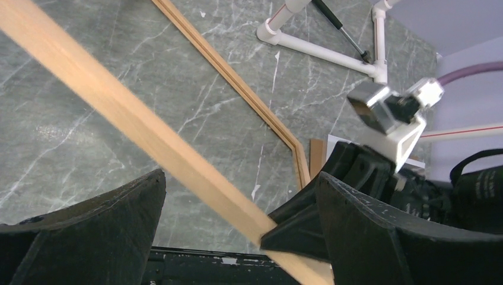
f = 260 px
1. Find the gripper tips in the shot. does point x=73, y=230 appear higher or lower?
lower
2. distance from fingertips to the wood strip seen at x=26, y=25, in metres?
0.184
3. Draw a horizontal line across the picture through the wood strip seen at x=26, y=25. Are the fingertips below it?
yes
